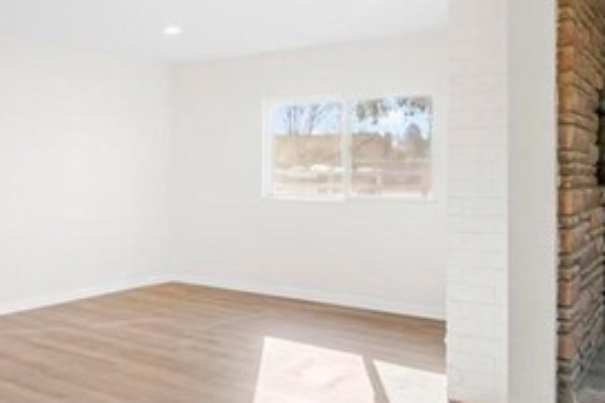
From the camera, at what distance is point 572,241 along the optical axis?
2.91m

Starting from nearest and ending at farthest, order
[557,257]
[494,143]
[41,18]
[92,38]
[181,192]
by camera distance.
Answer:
1. [557,257]
2. [494,143]
3. [41,18]
4. [92,38]
5. [181,192]

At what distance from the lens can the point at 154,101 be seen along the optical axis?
719 cm

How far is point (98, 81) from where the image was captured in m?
6.39

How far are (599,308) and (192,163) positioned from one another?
15.6 ft

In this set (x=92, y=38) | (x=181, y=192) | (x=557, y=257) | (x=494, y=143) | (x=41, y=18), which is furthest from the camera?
(x=181, y=192)

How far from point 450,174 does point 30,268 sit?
12.9 ft

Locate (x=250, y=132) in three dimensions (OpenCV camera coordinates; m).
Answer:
(-0.63, -0.78, 6.96)

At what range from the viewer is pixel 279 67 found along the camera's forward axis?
6754 millimetres

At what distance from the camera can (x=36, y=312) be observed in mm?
5473

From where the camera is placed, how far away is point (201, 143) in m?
7.29

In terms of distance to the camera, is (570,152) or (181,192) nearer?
(570,152)

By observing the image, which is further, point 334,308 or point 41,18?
point 334,308

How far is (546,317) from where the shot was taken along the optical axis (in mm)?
2824

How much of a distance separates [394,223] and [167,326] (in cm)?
233

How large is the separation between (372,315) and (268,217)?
1.56 meters

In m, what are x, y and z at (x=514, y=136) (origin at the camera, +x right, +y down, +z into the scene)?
(0.86, -0.28, 2.88)

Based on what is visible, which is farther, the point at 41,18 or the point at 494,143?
the point at 41,18

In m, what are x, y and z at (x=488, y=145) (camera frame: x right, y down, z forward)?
(1.00, -0.33, 3.84)

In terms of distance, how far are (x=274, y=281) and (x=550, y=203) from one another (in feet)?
14.1

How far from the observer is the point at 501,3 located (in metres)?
3.78

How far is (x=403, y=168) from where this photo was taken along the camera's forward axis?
6.20 metres

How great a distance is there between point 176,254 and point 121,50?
2565 mm
